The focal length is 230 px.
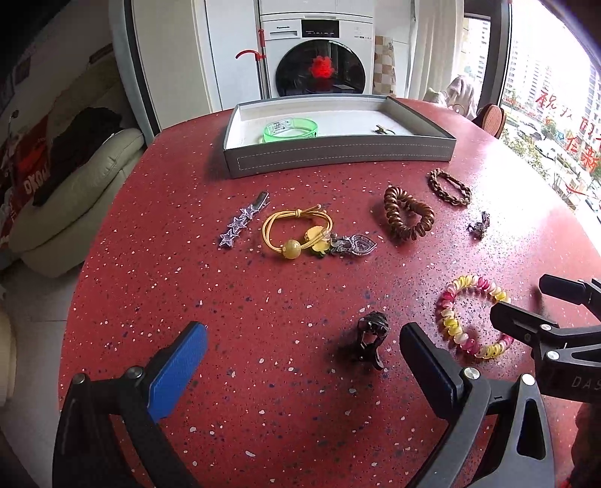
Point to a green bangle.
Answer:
(291,130)

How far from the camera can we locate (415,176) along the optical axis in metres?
0.229

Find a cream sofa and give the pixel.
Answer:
[71,203]

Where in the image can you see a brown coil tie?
(407, 218)

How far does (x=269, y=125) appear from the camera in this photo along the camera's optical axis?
286 millimetres

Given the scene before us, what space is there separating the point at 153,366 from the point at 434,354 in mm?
111

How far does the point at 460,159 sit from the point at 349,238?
26.0 cm

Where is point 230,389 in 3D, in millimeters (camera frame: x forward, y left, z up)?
(113, 41, -76)

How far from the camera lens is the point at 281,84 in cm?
97.6

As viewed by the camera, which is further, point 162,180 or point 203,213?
point 162,180

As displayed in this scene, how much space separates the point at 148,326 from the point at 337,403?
0.454 feet

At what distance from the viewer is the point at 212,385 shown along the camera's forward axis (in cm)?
11.4

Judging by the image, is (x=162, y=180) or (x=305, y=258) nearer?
(x=305, y=258)

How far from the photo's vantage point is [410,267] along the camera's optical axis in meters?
0.158

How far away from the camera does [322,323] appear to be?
136 mm

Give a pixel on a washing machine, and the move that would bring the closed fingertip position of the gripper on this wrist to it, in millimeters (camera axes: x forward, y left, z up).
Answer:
(319,60), offset (755, -84, 1059)

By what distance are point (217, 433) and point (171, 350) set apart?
0.204 ft

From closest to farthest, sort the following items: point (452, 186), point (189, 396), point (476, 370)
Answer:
point (476, 370), point (189, 396), point (452, 186)

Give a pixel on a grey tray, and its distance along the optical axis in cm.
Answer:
(337,154), 23.4 cm

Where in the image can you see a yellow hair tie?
(297, 233)

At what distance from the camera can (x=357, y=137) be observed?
21.8 cm

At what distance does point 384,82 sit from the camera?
105.1 centimetres

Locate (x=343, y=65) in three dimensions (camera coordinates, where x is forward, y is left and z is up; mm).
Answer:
(919, -220, 1030)
